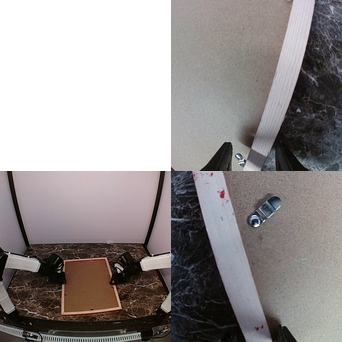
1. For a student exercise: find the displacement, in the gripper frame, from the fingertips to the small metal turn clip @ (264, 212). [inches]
0.2 right; 2.9 up; 1.2 forward
